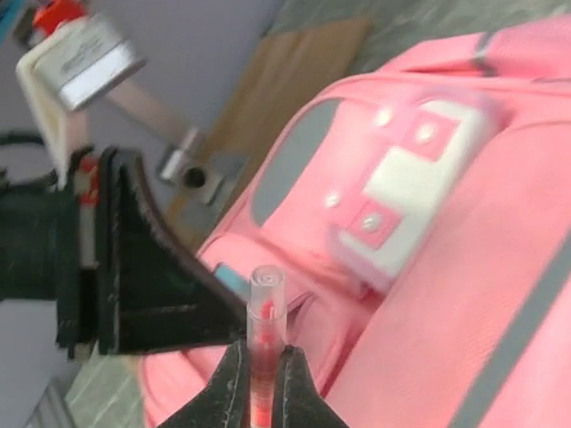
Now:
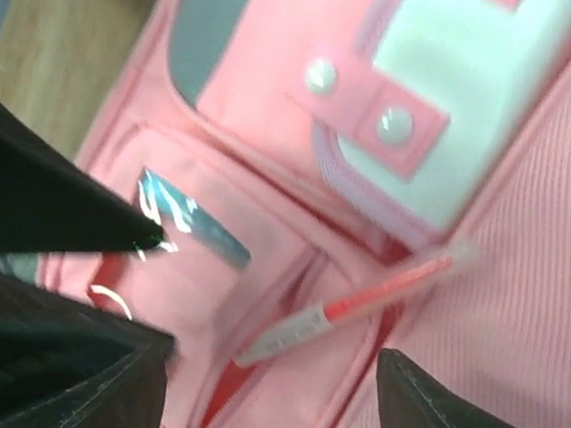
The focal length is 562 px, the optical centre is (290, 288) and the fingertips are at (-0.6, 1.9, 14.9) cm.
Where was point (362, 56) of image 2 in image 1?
[357, 188]
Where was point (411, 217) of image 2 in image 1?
[379, 269]
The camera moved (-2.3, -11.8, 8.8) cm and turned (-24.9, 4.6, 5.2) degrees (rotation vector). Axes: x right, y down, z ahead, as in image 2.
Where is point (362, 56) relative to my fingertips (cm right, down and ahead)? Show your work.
Same point in image 1: (357, 188)
Lens distortion: small
Without the rotation = (357, 188) rotated by (24.9, -4.6, -5.2) degrees = (296, -109)
Shift in y = -109 − 56 = -165 px
Pixels from centre = -109 − 288 = -397 px
Depth = (focal length × move down − pixels from centre × move ahead) / shift = (562 × (-11.8) − (-397) × 8.8) / (-165) = (-6631.6 − (-3493.6)) / (-165) = -3138 / (-165) = 19.0 cm
Right of the camera = (x − centre x) × depth / focal length = (362 − 290) × 19.0 / 562 = 2.4 cm
Down from the camera = (y − centre y) × depth / focal length = (56 − 288) × 19.0 / 562 = -7.8 cm
From the fingertips = (right, down, depth) − fingertips = (2.4, -7.8, 19.0) − (-0.6, 1.9, 14.9) = (3.0, -9.7, 4.1) cm
Is that point where the fingertips would close? no
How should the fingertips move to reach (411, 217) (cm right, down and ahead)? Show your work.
Same point in image 1: (379, 269)
Lens distortion: small
Without the rotation = (379, 269) rotated by (24.9, -4.6, -5.2) degrees = (326, -2)
Shift in y = -2 − 217 = -219 px
Pixels from centre = -2 − 288 = -290 px
Depth = (focal length × move down − pixels from centre × move ahead) / shift = (562 × (-11.8) − (-290) × 8.8) / (-219) = (-6631.6 − (-2552)) / (-219) = -4079.6 / (-219) = 18.6 cm
Right of the camera = (x − centre x) × depth / focal length = (411 − 290) × 18.6 / 562 = 4.0 cm
Down from the camera = (y − centre y) × depth / focal length = (217 − 288) × 18.6 / 562 = -2.3 cm
From the fingertips = (right, down, depth) − fingertips = (4.0, -2.3, 18.6) − (-0.6, 1.9, 14.9) = (4.6, -4.2, 3.7) cm
Is that point where the fingertips would close? no
